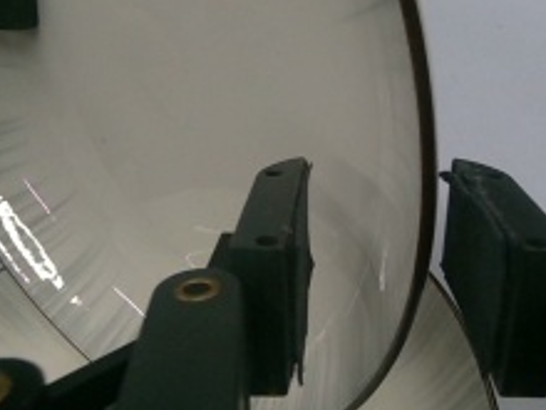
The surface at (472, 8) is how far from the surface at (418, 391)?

269 mm.

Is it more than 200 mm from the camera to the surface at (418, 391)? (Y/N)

N.

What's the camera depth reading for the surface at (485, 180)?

90 mm.

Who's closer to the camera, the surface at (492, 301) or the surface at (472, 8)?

The surface at (492, 301).

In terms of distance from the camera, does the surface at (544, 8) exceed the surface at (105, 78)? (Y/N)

Y.

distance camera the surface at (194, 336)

63 mm.

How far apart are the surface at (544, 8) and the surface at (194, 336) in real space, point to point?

330 mm.

